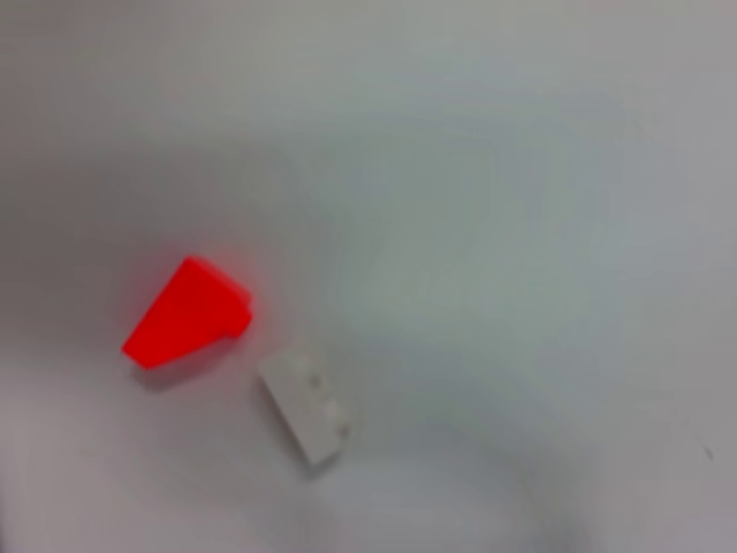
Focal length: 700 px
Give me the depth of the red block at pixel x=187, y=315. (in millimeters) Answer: The red block at pixel x=187, y=315 sits about 193 mm away.
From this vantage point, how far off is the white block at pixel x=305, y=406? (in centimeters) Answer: Its depth is about 19 cm.
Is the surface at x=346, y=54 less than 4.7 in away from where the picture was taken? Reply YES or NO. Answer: NO
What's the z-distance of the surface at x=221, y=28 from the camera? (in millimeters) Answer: Maybe 203 mm.
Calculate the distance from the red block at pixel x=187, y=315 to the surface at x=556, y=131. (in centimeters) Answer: Approximately 11 cm.
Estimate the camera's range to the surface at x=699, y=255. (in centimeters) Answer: The surface at x=699, y=255 sits about 19 cm away.
